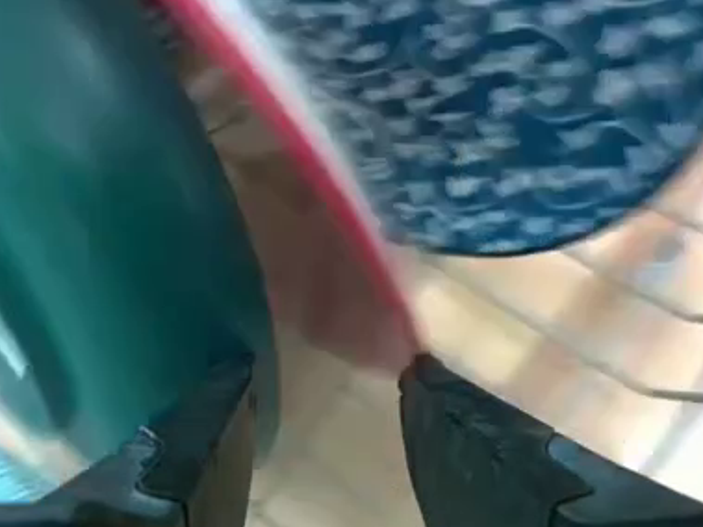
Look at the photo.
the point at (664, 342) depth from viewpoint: 21cm
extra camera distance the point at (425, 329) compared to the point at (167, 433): 16cm
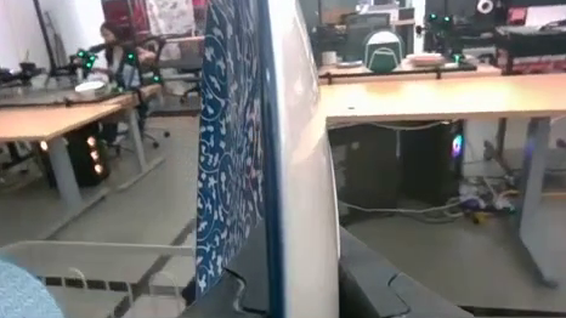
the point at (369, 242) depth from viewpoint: 209cm
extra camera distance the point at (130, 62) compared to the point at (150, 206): 53cm
